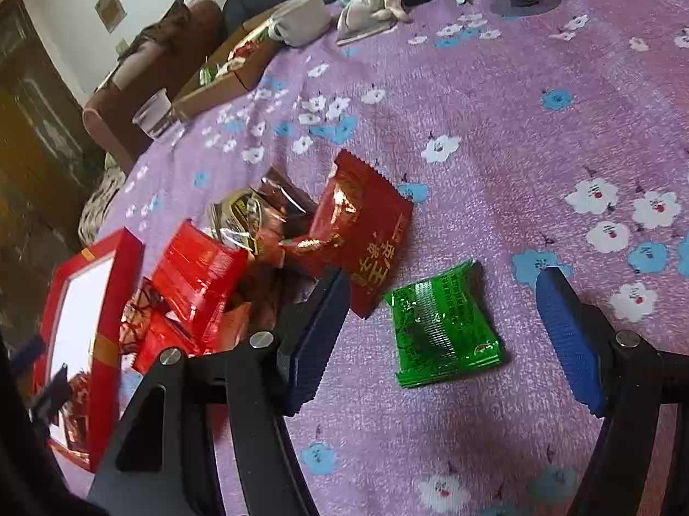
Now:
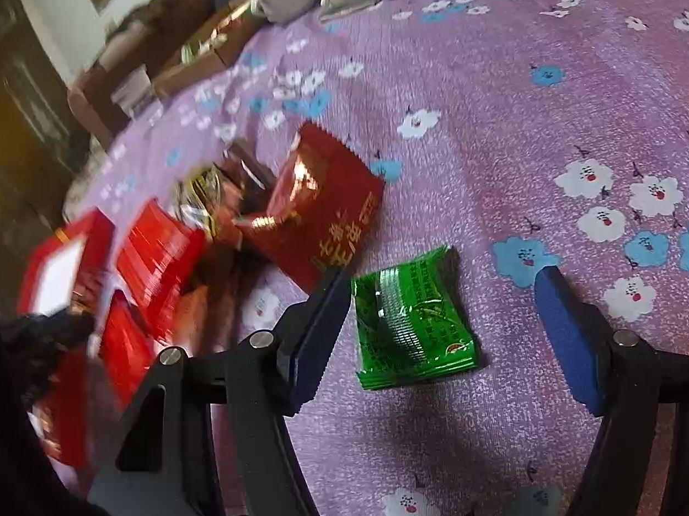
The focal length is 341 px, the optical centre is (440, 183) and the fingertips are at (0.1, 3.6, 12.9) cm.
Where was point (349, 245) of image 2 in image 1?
[384, 261]
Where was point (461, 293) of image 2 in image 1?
[486, 300]
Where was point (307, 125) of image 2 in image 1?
[342, 154]
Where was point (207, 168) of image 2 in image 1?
[246, 193]
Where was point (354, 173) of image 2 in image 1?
[386, 197]
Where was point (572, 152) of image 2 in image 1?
[581, 172]
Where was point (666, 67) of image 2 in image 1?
[666, 87]
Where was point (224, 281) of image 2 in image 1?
[264, 297]
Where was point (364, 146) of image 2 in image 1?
[392, 171]
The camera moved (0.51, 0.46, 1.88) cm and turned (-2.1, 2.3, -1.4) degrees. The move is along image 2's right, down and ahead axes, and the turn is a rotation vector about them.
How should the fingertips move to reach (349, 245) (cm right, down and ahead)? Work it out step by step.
In image 1: (384, 261)
Lens distortion: too large to triangulate
Depth by eye ≈ 14.2 cm
Right of the camera ≈ -3.9 cm
Down from the camera ≈ 2.7 cm
Offset = (right, down, depth) - fingertips = (-3.9, 2.7, 14.2) - (0.1, 3.6, 12.9) = (-4.0, -0.9, 1.3) cm
If I closed now, would that point be between the fingertips? maybe
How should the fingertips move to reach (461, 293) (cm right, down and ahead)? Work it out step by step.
In image 1: (486, 300)
Lens distortion: small
Corrected for the turn = (486, 300) rotated by (2.1, -2.3, 1.4) degrees = (469, 287)
Shift in x = 469 - 461 = 8 px, too small to triangulate
Depth by eye ≈ 12.5 cm
Right of the camera ≈ 0.8 cm
Down from the camera ≈ 4.2 cm
Offset = (right, down, depth) - fingertips = (0.8, 4.2, 12.5) - (0.1, 3.6, 12.9) = (0.7, 0.6, -0.4) cm
If I closed now, would that point be between the fingertips? yes
